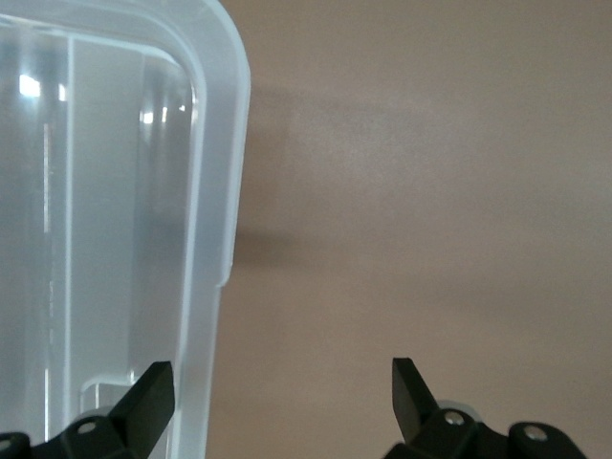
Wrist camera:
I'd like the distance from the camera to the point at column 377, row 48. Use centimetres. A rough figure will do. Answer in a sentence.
The point at column 377, row 48 lies at roughly 30 centimetres from the camera.
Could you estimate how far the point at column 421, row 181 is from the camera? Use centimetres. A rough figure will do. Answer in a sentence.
In camera coordinates, the point at column 421, row 181 has a depth of 32 centimetres.
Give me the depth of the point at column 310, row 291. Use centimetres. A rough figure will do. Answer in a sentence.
The z-distance from the camera to the point at column 310, row 291 is 34 centimetres.
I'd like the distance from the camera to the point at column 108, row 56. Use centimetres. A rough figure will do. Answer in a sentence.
From where the picture was taken, the point at column 108, row 56 is about 23 centimetres away.
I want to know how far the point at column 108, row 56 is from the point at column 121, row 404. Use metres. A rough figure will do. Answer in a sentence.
A straight line from the point at column 108, row 56 to the point at column 121, row 404 would be 0.21 metres long.
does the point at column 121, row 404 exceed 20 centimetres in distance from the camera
No
